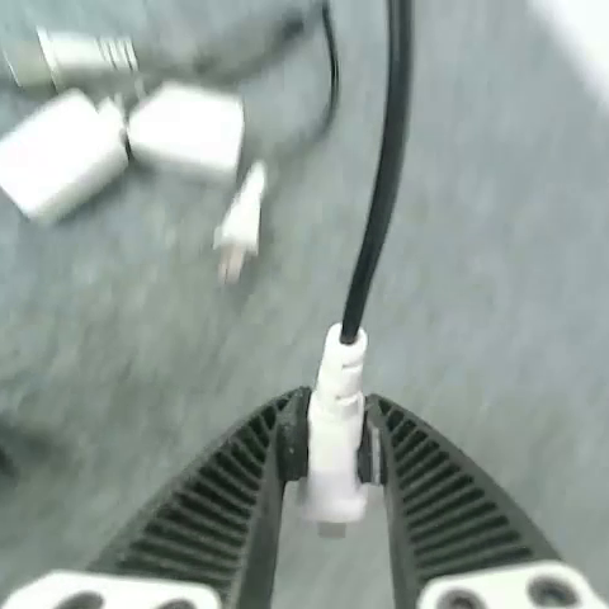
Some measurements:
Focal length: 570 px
Longest visible extent of the white plug at pixel (65, 152)? Give it in centimetres.

About 5.7 cm

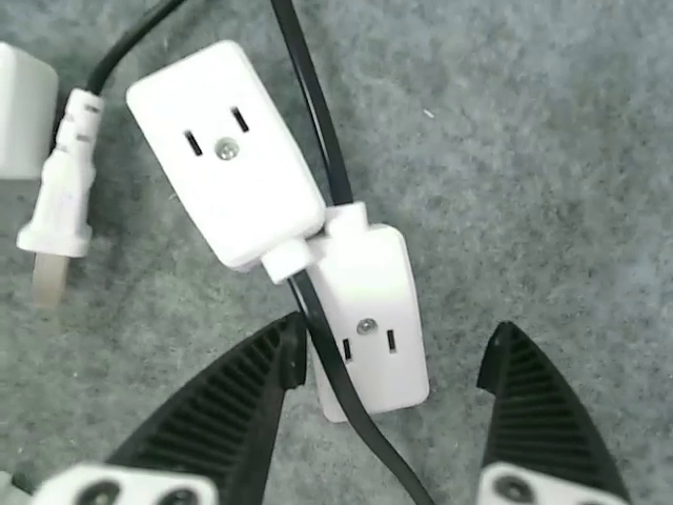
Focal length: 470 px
Longest visible extent of the plug at pixel (361, 274)? Give it in centimetres.

About 6.0 cm

